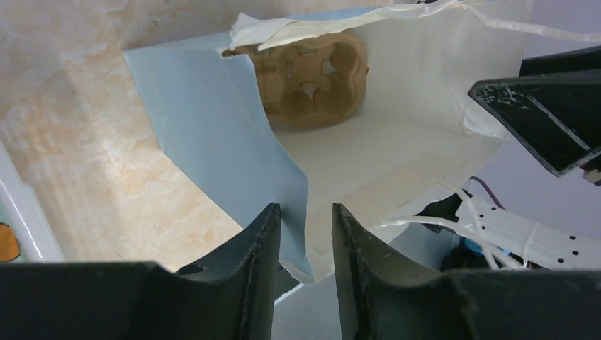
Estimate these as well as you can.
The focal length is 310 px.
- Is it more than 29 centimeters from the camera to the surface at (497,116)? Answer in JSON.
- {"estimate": false}
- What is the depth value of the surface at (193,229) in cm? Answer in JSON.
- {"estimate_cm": 40.2}
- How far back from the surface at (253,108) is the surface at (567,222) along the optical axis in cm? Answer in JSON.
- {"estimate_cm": 57.4}
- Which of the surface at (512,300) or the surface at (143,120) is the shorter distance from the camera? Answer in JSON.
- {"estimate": "surface at (512,300)"}
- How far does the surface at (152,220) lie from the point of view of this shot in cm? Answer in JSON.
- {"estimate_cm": 36.5}
